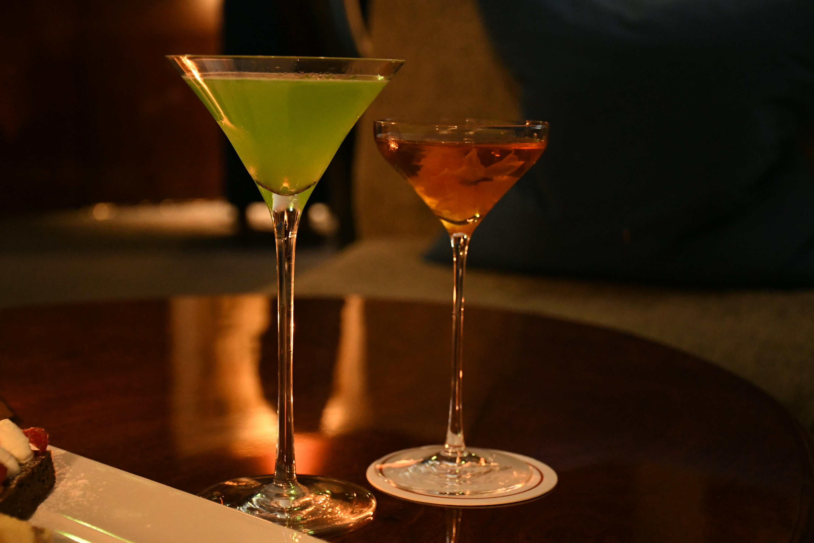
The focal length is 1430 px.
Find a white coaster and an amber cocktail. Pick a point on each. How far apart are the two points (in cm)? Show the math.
White coaster: pixel (510, 496), depth ≈ 67.5 cm
Amber cocktail: pixel (458, 205), depth ≈ 74.1 cm
Difference in the image plane ≈ 14.2 cm
Depth difference = 74.1 − 67.5 = 6.6 cm
Total distance = √(difference in the image plane² + depth difference²) = √(14.2² + 6.6²) = 15.7 cm
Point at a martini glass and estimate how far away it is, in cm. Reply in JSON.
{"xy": [285, 175], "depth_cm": 67.7}
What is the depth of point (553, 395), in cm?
84.9
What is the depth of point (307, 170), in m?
0.679
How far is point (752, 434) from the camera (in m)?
0.771
